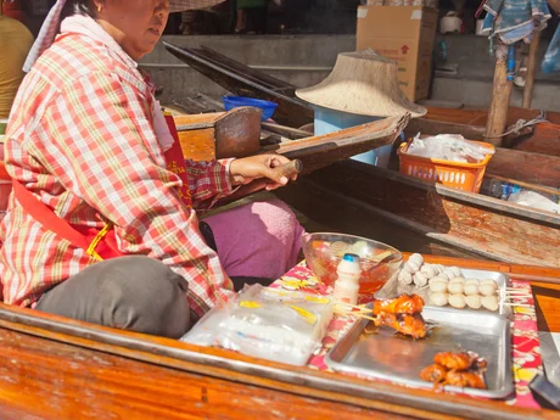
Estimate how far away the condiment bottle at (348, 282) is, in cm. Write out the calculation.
Opposite edges: (350, 253), (344, 303)
Physical size ≈ 16.1 cm
Apparent size = √((350 - 344)² + (303 - 253)²) = 50 px
Focal length ≈ 640 px
Distance = focal length × physical size / apparent size = 640 × 16.1 / 50 = 206.1 cm
